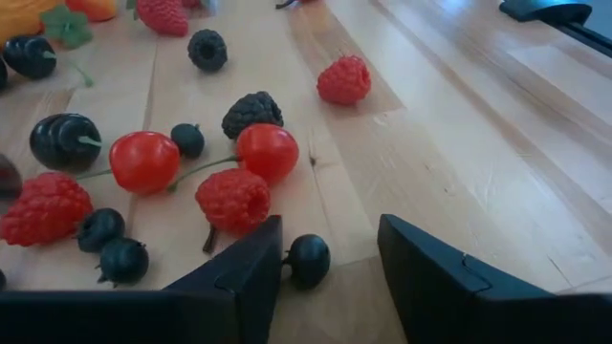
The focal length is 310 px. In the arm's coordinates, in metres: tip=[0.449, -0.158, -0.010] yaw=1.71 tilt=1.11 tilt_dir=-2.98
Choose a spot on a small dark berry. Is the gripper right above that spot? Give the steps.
Small dark berry: pixel (308, 258)
Going straight down, the gripper lands at: (336, 234)
Gap right in the image ≈ -0.010 m
Gap up in the image ≈ -0.015 m
Image right, in the arm's axes = (cos(yaw), sin(yaw)) = (cos(1.71), sin(1.71)) = (-0.139, 0.990)
Image up, in the arm's axes = (-sin(yaw), cos(yaw)) = (-0.990, -0.139)
Move = gap right * image right + gap up * image up = -0.010 * (-0.139, 0.990) + (-0.015) * (-0.990, -0.139) = (0.016, -0.008) m
Target = tip + move = (0.449, -0.158) + (0.016, -0.008) = (0.465, -0.166) m
Distance to move = sqrt(0.016^2 + (-0.008)^2) = 0.018 m
Lined up (within 0.02 m)? 0.018 < 0.02, so yes
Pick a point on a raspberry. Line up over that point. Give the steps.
Raspberry: pixel (231, 197)
Going straight down, the gripper lands at: (336, 234)
Gap right in the image ≈ -0.035 m
Gap up in the image ≈ 0.003 m
Image right, in the arm's axes = (cos(yaw), sin(yaw)) = (cos(1.71), sin(1.71)) = (-0.139, 0.990)
Image up, in the arm's axes = (-sin(yaw), cos(yaw)) = (-0.990, -0.139)
Move = gap right * image right + gap up * image up = -0.035 * (-0.139, 0.990) + 0.003 * (-0.990, -0.139) = (0.002, -0.035) m
Target = tip + move = (0.449, -0.158) + (0.002, -0.035) = (0.451, -0.193) m
Distance to move = sqrt(0.002^2 + (-0.035)^2) = 0.035 m
Lined up before moving (within 0.02 m)? 0.035 >= 0.02, so no
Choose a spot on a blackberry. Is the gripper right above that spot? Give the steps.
Blackberry: pixel (253, 111)
Going straight down, the gripper lands at: (336, 234)
Gap right in the image ≈ -0.033 m
Gap up in the image ≈ 0.048 m
Image right, in the arm's axes = (cos(yaw), sin(yaw)) = (cos(1.71), sin(1.71)) = (-0.139, 0.990)
Image up, in the arm's axes = (-sin(yaw), cos(yaw)) = (-0.990, -0.139)
Move = gap right * image right + gap up * image up = -0.033 * (-0.139, 0.990) + 0.048 * (-0.990, -0.139) = (-0.043, -0.039) m
Target = tip + move = (0.449, -0.158) + (-0.043, -0.039) = (0.406, -0.197) m
Distance to move = sqrt((-0.043)^2 + (-0.039)^2) = 0.058 m
Lined up (within 0.02 m)? 0.058 >= 0.02, so no
